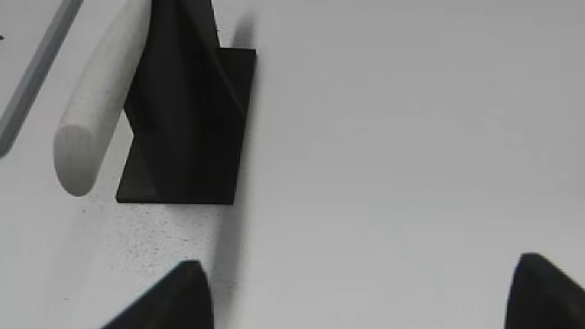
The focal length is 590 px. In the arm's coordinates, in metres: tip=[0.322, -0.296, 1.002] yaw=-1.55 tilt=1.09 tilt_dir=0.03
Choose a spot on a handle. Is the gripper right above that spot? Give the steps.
Handle: at (102, 93)
Going straight down, the gripper lands: below the image
Gap right in the image ≈ -0.116 m
Gap up in the image ≈ 0.145 m
Image right, in the arm's axes = (cos(yaw), sin(yaw)) = (cos(-1.55), sin(-1.55)) = (0.021, -1.000)
Image up, in the arm's axes = (-sin(yaw), cos(yaw)) = (1.000, 0.021)
Move = gap right × image right + gap up × image up = -0.116 × (0.021, -1.000) + 0.145 × (1.000, 0.021) = (0.143, 0.119) m
Goal = tip + move = (0.322, -0.296) + (0.143, 0.119) = (0.465, -0.177) m
Length of the move = √(0.143² + 0.119²) = 0.186 m
Lined up (within 0.02 m)? 0.186 ≥ 0.02, so no
